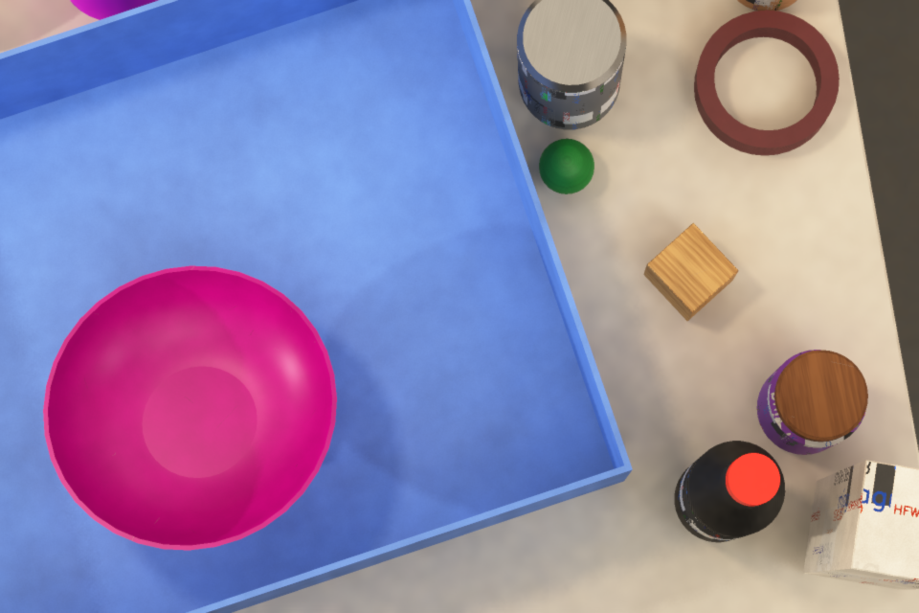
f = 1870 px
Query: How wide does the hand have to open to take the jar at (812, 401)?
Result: approx. 0.063m
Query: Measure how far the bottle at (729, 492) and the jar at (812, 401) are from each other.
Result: approx. 0.154m
